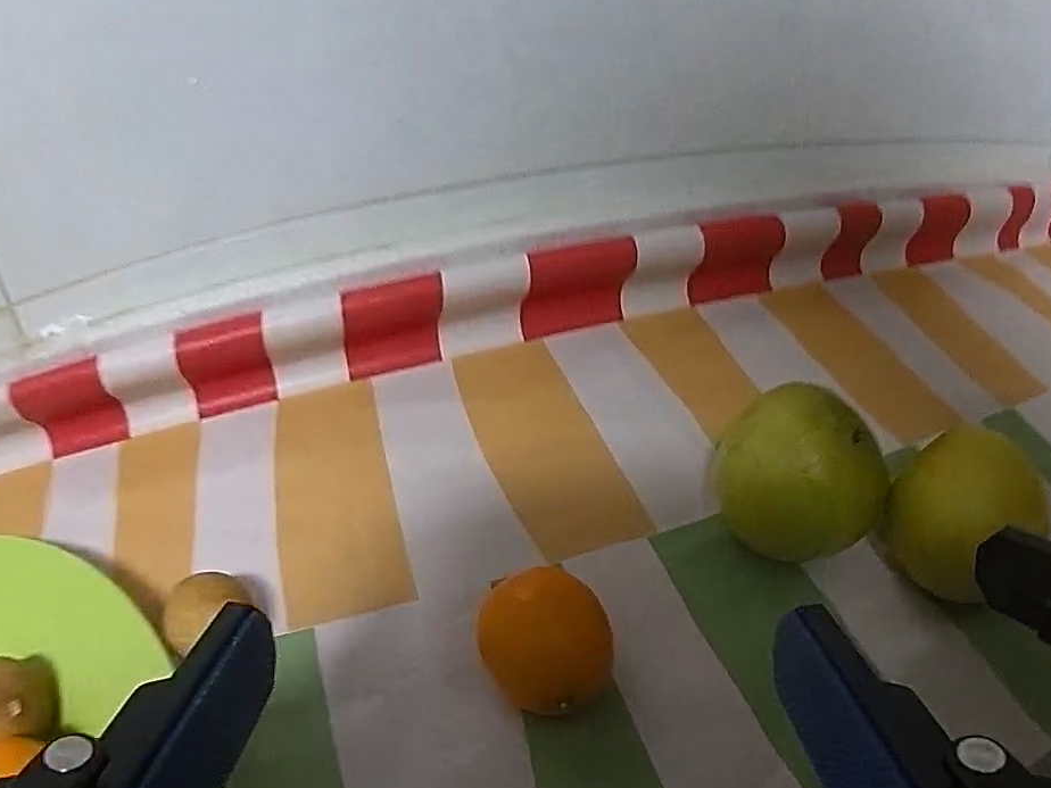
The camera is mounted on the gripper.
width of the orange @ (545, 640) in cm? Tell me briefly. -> About 3.1cm across.
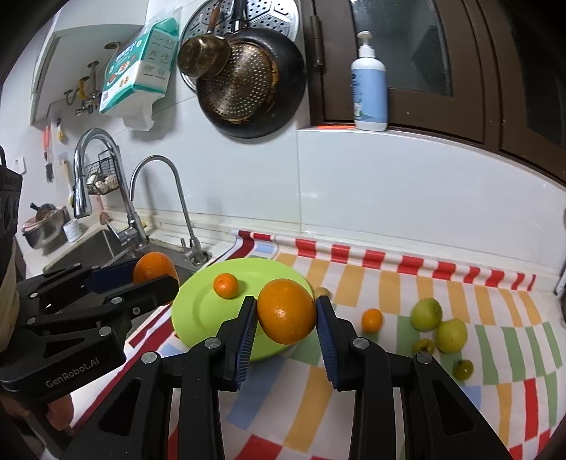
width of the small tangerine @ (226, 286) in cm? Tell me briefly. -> About 4.4cm across.
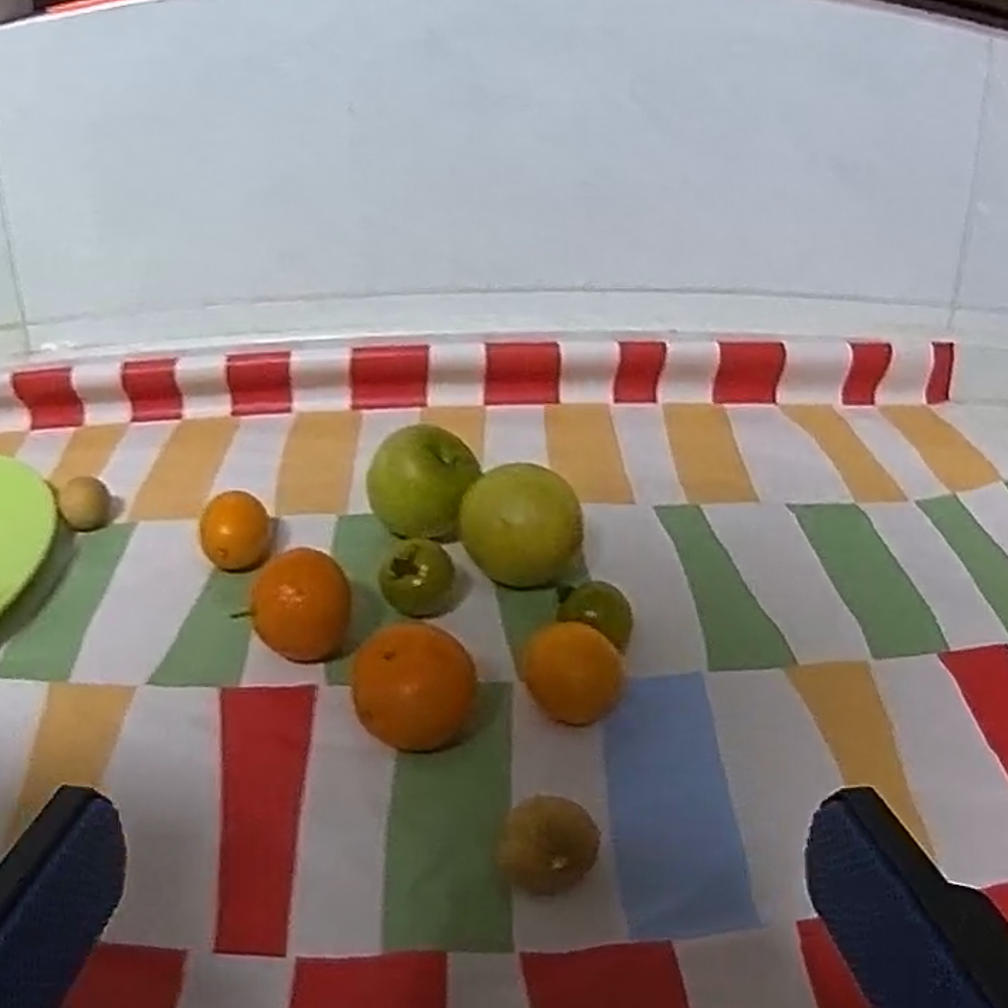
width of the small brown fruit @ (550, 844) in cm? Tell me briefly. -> About 2.8cm across.
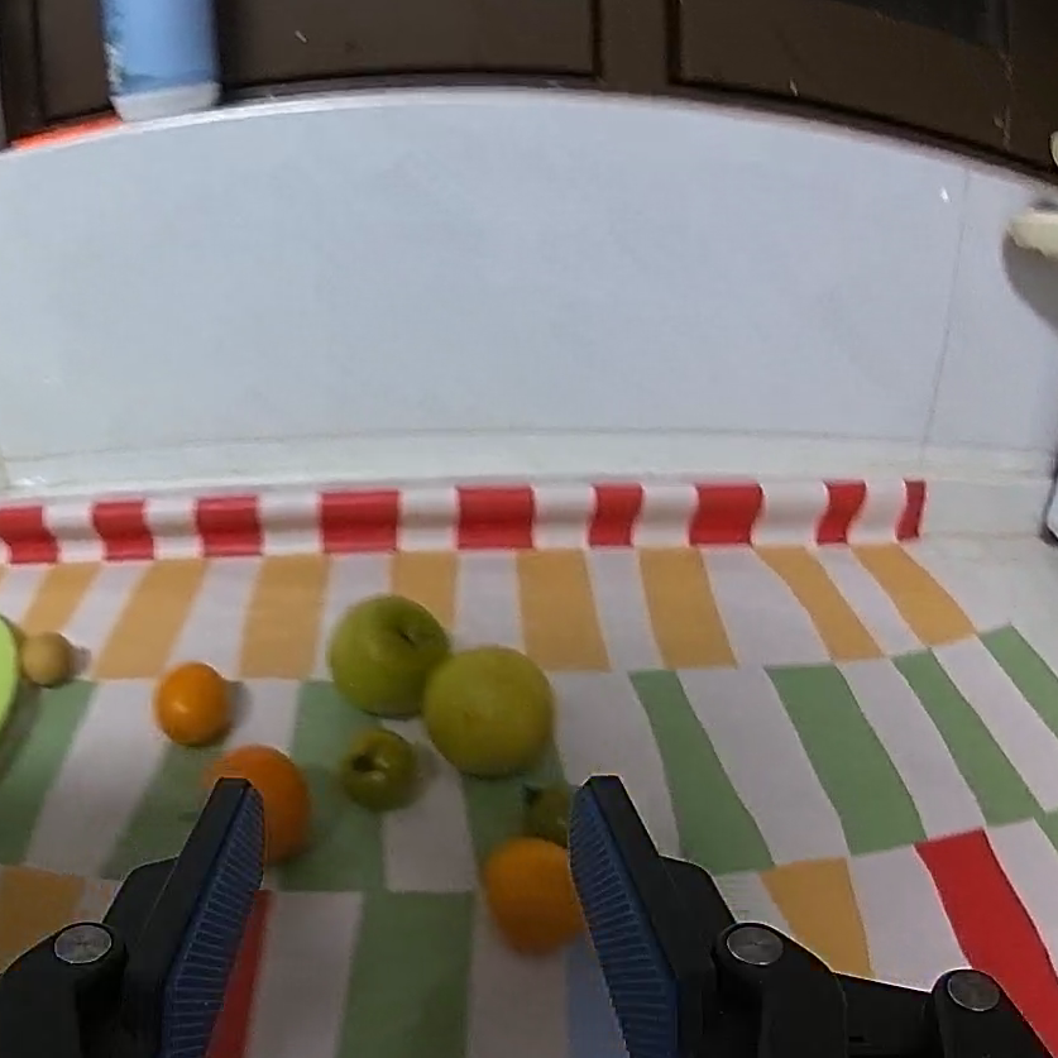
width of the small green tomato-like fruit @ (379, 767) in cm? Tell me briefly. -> About 2.8cm across.
